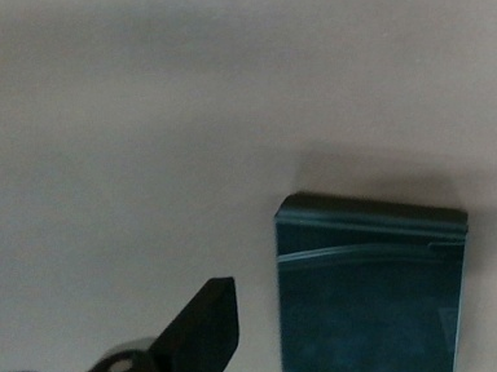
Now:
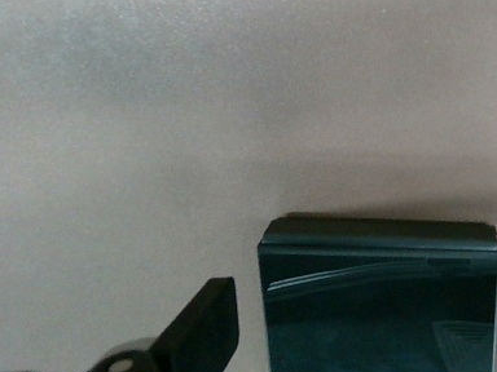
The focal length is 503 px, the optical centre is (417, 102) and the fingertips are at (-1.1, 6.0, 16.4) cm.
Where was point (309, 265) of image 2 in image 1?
[319, 237]
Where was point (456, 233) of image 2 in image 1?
[438, 213]
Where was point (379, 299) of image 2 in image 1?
[374, 268]
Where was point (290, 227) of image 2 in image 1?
[303, 203]
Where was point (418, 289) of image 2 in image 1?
[405, 260]
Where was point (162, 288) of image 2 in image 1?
[194, 247]
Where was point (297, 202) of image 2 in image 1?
[309, 181]
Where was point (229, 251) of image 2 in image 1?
[251, 218]
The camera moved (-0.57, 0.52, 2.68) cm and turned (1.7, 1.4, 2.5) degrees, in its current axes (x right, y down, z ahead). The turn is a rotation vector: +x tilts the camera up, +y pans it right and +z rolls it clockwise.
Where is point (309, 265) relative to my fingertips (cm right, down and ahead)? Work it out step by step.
Match in image 1: (319, 237)
Lens distortion: small, but the shift is too small to rely on once the turn is undone
Depth by eye ≈ 14.4 cm
Right of the camera = (x - centre x) × depth / focal length = (309 - 417) × 14.4 / 503 = -3.1 cm
Down from the camera = (y - centre y) × depth / focal length = (265 - 102) × 14.4 / 503 = 4.7 cm
From the fingertips = (right, down, depth) - fingertips = (-3.1, 4.7, 14.4) - (-1.1, 6.0, 16.4) = (-2.0, -1.3, -2.0) cm
Between the fingers? maybe
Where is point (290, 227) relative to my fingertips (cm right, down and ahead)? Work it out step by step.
Match in image 1: (303, 203)
Lens distortion: small
With the camera's turn undone = (303, 203) rotated by (-1.7, -1.4, -2.5) degrees = (294, 224)
Disparity in x = 294 - 290 = 4 px, too small to triangulate
Depth by eye ≈ 15.3 cm
Right of the camera = (x - centre x) × depth / focal length = (290 - 417) × 15.3 / 503 = -3.9 cm
Down from the camera = (y - centre y) × depth / focal length = (227 - 102) × 15.3 / 503 = 3.8 cm
From the fingertips = (right, down, depth) - fingertips = (-3.9, 3.8, 15.3) - (-1.1, 6.0, 16.4) = (-2.8, -2.2, -1.1) cm
Between the fingers? no
